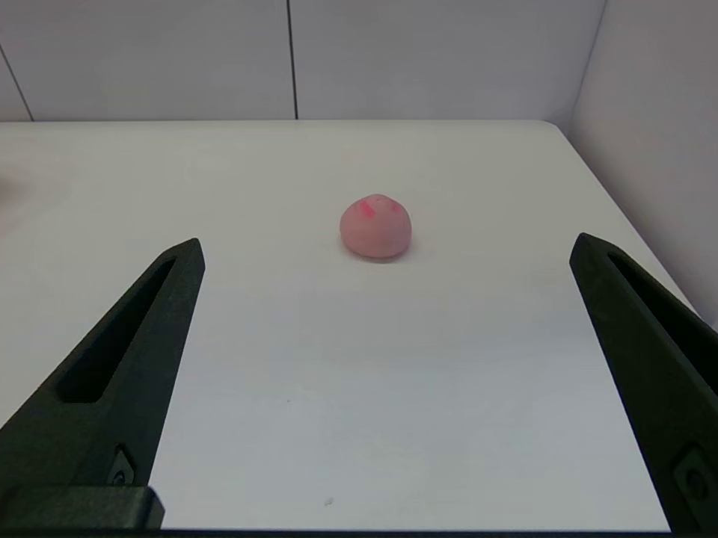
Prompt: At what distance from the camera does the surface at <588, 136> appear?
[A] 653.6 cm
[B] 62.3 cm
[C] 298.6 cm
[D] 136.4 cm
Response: B

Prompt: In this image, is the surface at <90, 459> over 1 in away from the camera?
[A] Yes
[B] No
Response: A

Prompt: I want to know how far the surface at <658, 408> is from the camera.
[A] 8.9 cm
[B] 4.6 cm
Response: A

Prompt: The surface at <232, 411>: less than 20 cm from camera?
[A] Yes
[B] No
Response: B

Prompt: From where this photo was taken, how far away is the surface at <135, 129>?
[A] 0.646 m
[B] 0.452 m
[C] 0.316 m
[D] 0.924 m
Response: A

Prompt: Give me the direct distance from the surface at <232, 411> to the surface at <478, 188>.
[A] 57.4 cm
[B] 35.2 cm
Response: B

